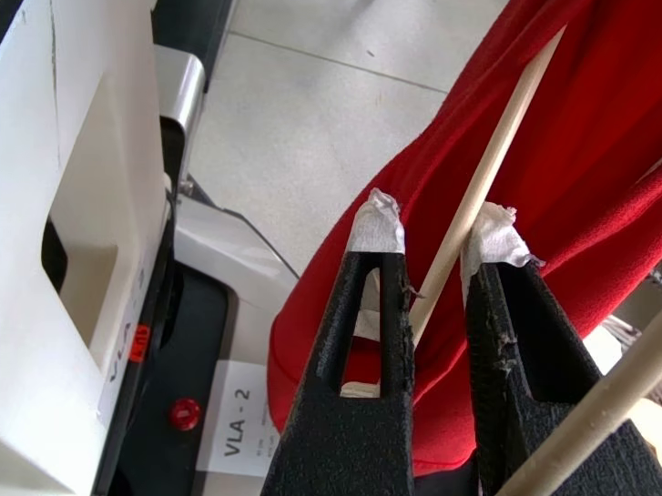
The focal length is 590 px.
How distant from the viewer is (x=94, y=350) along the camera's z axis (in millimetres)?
280

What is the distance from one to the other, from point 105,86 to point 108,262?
0.135m

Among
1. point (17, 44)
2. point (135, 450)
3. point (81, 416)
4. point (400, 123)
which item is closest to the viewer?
point (17, 44)

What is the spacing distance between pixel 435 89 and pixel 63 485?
100.1 cm

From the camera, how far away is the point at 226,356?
0.575 metres

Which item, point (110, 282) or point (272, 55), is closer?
point (110, 282)

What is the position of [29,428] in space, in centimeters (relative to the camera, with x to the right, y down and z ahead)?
(-8.6, 5.2, 17.7)

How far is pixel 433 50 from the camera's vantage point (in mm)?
1155

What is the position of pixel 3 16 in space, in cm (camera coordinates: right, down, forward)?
(-5.7, -4.1, 10.8)

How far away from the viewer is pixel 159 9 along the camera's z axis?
406 millimetres

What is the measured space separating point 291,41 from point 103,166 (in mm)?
934

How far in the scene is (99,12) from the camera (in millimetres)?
153

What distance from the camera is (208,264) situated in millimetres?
613

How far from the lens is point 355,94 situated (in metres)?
1.070

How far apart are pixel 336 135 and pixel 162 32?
0.642 m

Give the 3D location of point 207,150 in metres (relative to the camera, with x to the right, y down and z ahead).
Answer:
(-0.196, -0.159, 0.970)

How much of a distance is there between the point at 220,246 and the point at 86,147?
409 millimetres

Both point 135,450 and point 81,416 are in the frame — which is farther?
point 135,450

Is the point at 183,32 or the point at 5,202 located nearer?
the point at 5,202

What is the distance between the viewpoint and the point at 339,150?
101.1 centimetres

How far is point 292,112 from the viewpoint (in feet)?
3.372

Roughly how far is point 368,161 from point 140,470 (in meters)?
0.644

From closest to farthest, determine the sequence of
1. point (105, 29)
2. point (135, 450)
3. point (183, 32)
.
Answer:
point (105, 29) → point (183, 32) → point (135, 450)
